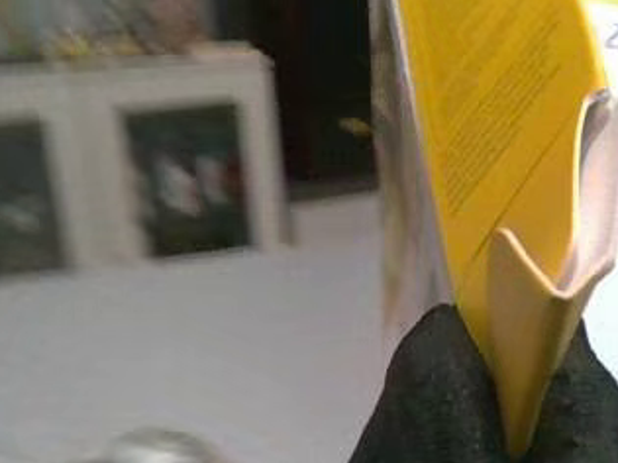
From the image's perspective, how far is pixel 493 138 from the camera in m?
0.101

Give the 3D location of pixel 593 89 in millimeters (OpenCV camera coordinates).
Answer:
(32, -16, 86)

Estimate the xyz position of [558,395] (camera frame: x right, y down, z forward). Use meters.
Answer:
(0.022, 0.014, 0.067)

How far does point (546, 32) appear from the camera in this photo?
0.102 metres

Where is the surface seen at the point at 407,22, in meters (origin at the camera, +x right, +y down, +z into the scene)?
(0.017, -0.036, 0.138)

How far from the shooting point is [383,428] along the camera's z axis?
0.069 m

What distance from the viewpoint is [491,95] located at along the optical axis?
0.351ft

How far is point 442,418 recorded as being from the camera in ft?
0.216

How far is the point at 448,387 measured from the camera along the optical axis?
0.224 feet

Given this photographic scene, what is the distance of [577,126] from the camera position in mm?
85

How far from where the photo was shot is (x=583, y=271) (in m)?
0.071

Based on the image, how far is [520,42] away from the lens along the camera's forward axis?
4.20 inches
